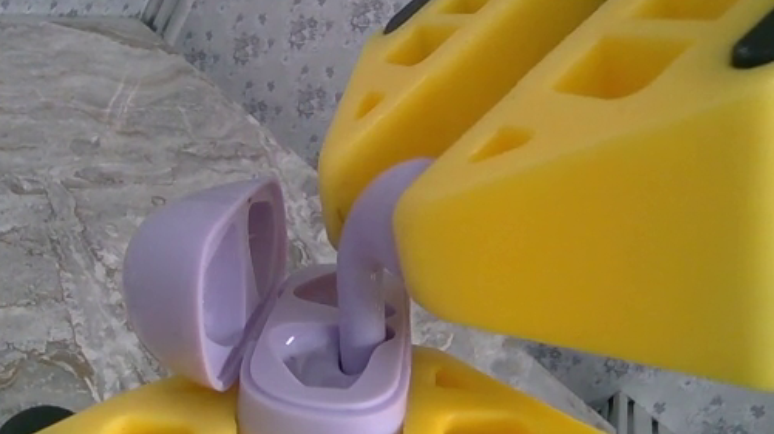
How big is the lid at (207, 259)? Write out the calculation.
Physical size ~ 2.5 cm
Opposite edges: (161, 359), (243, 183)
Size in the image = sqrt((243 - 161)**2 + (359 - 183)**2) = 194 px
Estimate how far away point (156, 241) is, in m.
0.072
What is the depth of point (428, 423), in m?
0.071
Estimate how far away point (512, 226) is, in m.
0.060
